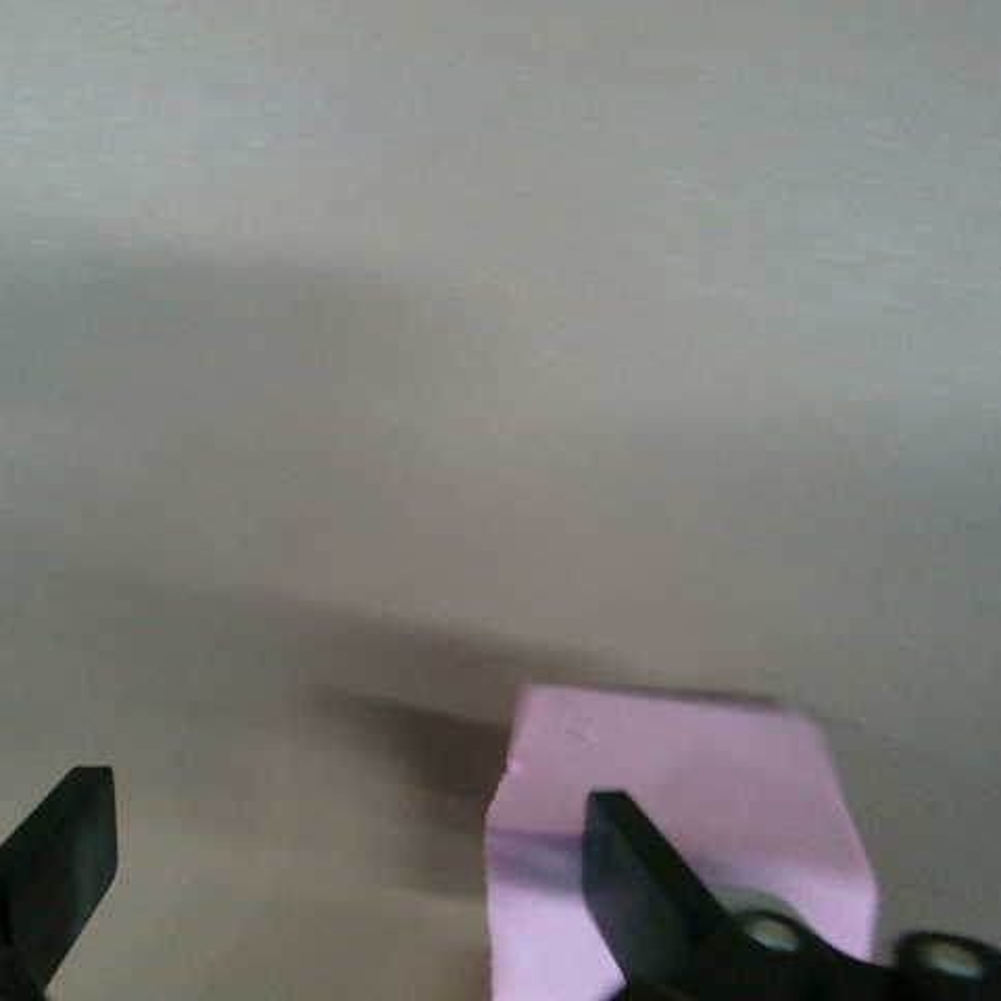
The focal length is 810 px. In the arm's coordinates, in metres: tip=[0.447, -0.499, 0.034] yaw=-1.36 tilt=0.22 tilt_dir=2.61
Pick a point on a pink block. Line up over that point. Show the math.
Pink block: at (735, 780)
Spot straight below the gripper: (387, 716)
Gap right in the image ~ 0.075 m
Gap up in the image ~ 0.007 m (measured parallel to the ground, though from here the point appears below the landing spot)
Image right, in the arm's axes = (cos(yaw), sin(yaw)) = (cos(-1.36), sin(-1.36)) = (0.209, -0.978)
Image up, in the arm's axes = (-sin(yaw), cos(yaw)) = (0.978, 0.209)
Move = gap right * image right + gap up * image up = 0.075 * (0.209, -0.978) + 0.007 * (0.978, 0.209) = (0.023, -0.072) m
Target = tip + move = (0.447, -0.499) + (0.023, -0.072) = (0.470, -0.571) m
Length of the move = sqrt(0.023**2 + (-0.072)**2) = 0.076 m
Already lined up (within 0.02 m)? 0.076 >= 0.02, so no
